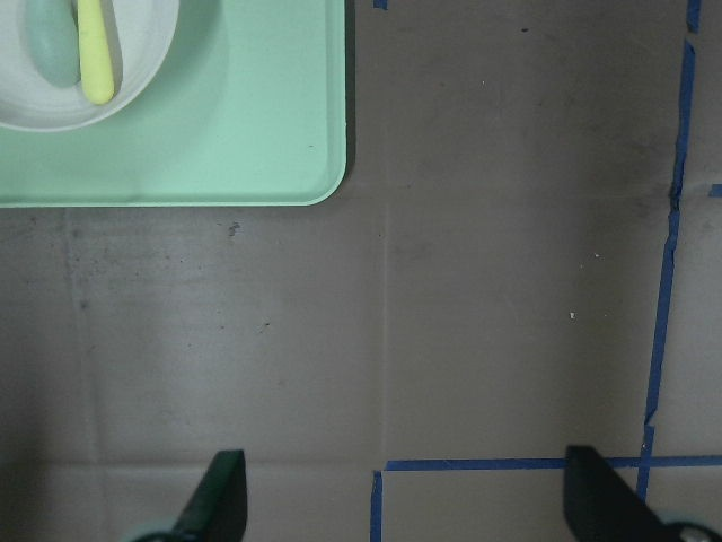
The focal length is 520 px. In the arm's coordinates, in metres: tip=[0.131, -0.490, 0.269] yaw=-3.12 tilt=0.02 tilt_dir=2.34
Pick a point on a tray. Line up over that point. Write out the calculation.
Tray: pixel (239, 121)
Going straight down, the gripper lands at: (373, 299)
Gap right in the picture ≈ -0.100 m
Gap up in the picture ≈ 0.143 m
Picture right, in the arm's axes = (cos(yaw), sin(yaw)) = (cos(-3.12), sin(-3.12)) = (-1.000, -0.022)
Picture up, in the arm's axes = (-sin(yaw), cos(yaw)) = (0.022, -1.000)
Move = gap right × picture right + gap up × picture up = -0.100 × (-1.000, -0.022) + 0.143 × (0.022, -1.000) = (0.103, -0.141) m
New position = tip + move = (0.131, -0.490) + (0.103, -0.141) = (0.234, -0.631) m
Distance to move = √(0.103² + (-0.141)²) = 0.175 m
Lined up before the move (within 0.02 m)? 0.175 ≥ 0.02, so no
